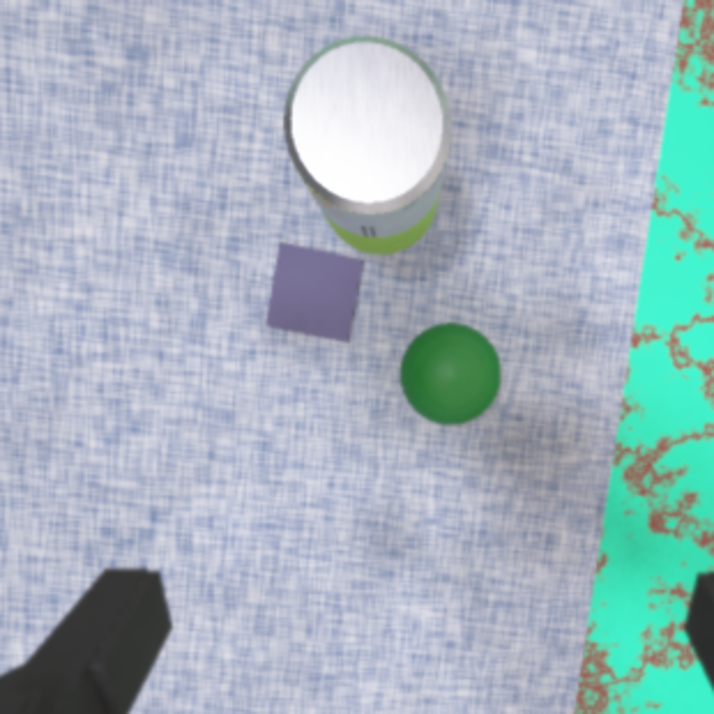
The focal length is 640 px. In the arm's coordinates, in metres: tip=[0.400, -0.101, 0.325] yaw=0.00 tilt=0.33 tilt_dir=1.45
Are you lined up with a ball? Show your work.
Ball: pixel (450, 374)
Spot straight below the gripper: (413, 426)
Offset right in the image ≈ 0.019 m
Offset up in the image ≈ 0.034 m
Image right, in the arm's axes = (cos(yaw), sin(yaw)) = (cos(0.00), sin(0.00)) = (1.000, 0.000)
Image up, in the arm's axes = (-sin(yaw), cos(yaw)) = (0.000, 1.000)
Move = offset right × image right + offset up × image up = 0.019 × (1.000, 0.000) + 0.034 × (0.000, 1.000) = (0.019, 0.034) m
Target = tip + move = (0.400, -0.101) + (0.019, 0.034) = (0.419, -0.067) m
Length of the move = √(0.019² + 0.034²) = 0.039 m
Lined up (within 0.02 m)? 0.039 ≥ 0.02, so no
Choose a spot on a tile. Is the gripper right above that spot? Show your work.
Tile: pixel (314, 293)
Spot straight below the gripper: (413, 426)
Offset right in the image ≈ -0.056 m
Offset up in the image ≈ 0.078 m
Image right, in the arm's axes = (cos(yaw), sin(yaw)) = (cos(0.00), sin(0.00)) = (1.000, 0.000)
Image up, in the arm's axes = (-sin(yaw), cos(yaw)) = (0.000, 1.000)
Move = offset right × image right + offset up × image up = -0.056 × (1.000, 0.000) + 0.078 × (0.000, 1.000) = (-0.056, 0.078) m
Target = tip + move = (0.400, -0.101) + (-0.056, 0.078) = (0.344, -0.023) m
Length of the move = √((-0.056)² + 0.078²) = 0.096 m
Lined up (within 0.02 m)? 0.096 ≥ 0.02, so no
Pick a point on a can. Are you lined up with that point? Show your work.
Can: pixel (369, 141)
Spot straight below the gripper: (413, 426)
Offset right in the image ≈ -0.018 m
Offset up in the image ≈ 0.127 m
Image right, in the arm's axes = (cos(yaw), sin(yaw)) = (cos(0.00), sin(0.00)) = (1.000, 0.000)
Image up, in the arm's axes = (-sin(yaw), cos(yaw)) = (0.000, 1.000)
Move = offset right × image right + offset up × image up = -0.018 × (1.000, 0.000) + 0.127 × (0.000, 1.000) = (-0.018, 0.127) m
Target = tip + move = (0.400, -0.101) + (-0.018, 0.127) = (0.382, 0.026) m
Length of the move = √((-0.018)² + 0.127²) = 0.128 m
Lined up (within 0.02 m)? 0.128 ≥ 0.02, so no
